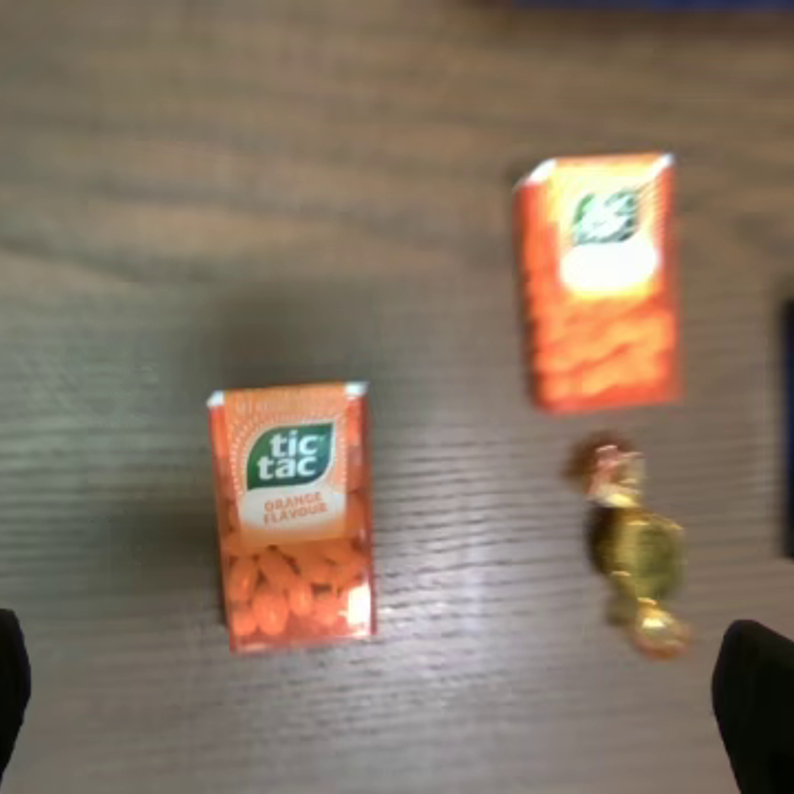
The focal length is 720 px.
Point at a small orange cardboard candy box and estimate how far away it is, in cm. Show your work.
Pixel: (290, 431)
Opposite edges: (286, 386), (304, 642)
Size in pixels = √((304 - 286)² + (642 - 386)²) = 257 px
Physical size ≈ 6.3 cm
Depth = focal length × physical size / size in pixels = 720 × 6.3 / 257 = 17.6 cm
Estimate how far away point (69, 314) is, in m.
0.18
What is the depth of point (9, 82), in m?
0.17
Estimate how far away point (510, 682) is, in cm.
19.6
